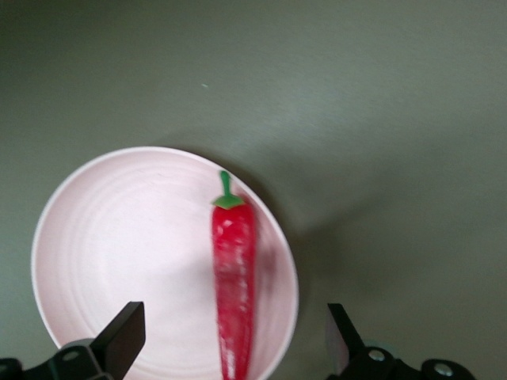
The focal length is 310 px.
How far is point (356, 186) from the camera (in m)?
0.211
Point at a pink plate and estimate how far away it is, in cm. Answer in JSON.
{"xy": [122, 233], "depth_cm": 23.7}
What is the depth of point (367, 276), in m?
0.218
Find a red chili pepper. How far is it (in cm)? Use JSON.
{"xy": [233, 219], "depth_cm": 19.4}
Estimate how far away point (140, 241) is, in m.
0.236
